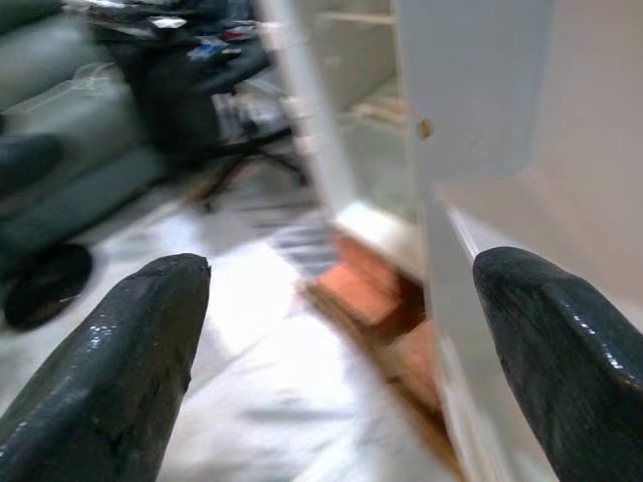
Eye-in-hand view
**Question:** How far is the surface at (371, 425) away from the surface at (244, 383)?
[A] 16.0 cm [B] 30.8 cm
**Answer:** B

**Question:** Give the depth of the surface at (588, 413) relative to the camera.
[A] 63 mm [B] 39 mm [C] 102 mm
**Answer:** A

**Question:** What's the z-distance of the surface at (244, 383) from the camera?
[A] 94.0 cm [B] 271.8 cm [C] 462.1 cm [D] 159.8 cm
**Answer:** A

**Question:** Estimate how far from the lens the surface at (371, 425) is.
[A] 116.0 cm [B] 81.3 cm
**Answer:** B

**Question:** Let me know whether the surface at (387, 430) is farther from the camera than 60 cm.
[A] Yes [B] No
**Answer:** A

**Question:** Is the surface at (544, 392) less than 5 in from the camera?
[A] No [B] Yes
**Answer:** B

